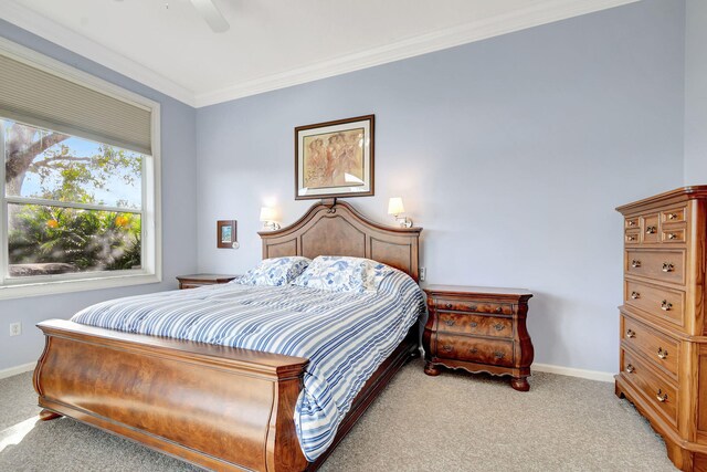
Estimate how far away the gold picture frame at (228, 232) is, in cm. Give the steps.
Edge pixels: (227, 219), (227, 248)
True span ≈ 38.1 cm
Apparent span = 248 - 219 = 29 px
Focal length ≈ 320 px
Distance from the camera = focal length × true span / apparent span = 320 × 38.1 / 29 = 420.4 cm
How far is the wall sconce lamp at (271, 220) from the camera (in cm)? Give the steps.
Edge pixels: (270, 206), (270, 231)
True span ≈ 29.2 cm
Apparent span = 231 - 206 = 25 px
Distance from the camera = focal length × true span / apparent span = 320 × 29.2 / 25 = 373.8 cm
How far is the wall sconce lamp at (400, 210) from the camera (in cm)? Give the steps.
Edge pixels: (391, 197), (405, 228)
True span ≈ 33.2 cm
Apparent span = √((405 - 391)² + (228 - 197)²) = 34 px
Distance from the camera = focal length × true span / apparent span = 320 × 33.2 / 34 = 312.5 cm
